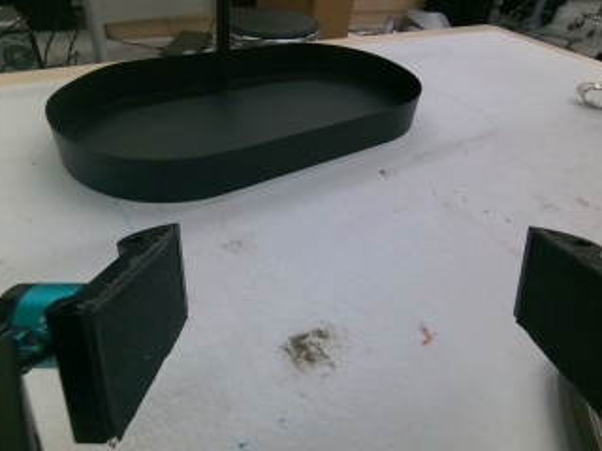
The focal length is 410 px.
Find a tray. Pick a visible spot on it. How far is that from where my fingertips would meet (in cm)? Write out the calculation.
Where the fingertips would meet: at (345, 252), depth ≈ 11.4 cm
Tray: at (145, 173), depth ≈ 23.0 cm
Ahead = object depth - fingertip depth = 23.0 - 11.4 = 11.6 cm
Right of the fingertips ≈ -10.2 cm
Down from the fingertips ≈ -3.7 cm
Straight-line distance = sqrt(ahead^2 + right^2 + down^2) = sqrt(11.6^2 + (-10.2)^2 + (-3.7)^2) = 15.9 cm
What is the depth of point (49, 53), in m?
1.785
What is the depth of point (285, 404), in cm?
15.9
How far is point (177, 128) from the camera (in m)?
0.311
